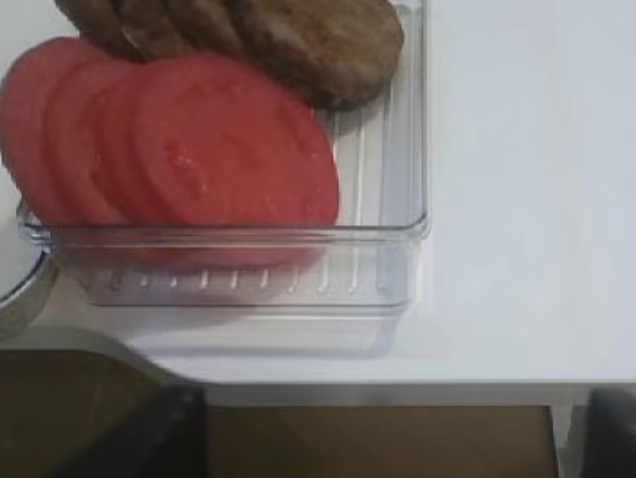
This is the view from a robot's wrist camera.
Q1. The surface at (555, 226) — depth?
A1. around 33.6 centimetres

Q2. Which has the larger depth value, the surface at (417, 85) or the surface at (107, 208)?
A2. the surface at (417, 85)

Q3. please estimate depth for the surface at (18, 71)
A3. around 31.0 centimetres

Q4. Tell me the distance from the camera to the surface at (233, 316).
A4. around 32.2 centimetres

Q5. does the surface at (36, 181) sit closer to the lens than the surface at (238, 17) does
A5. yep

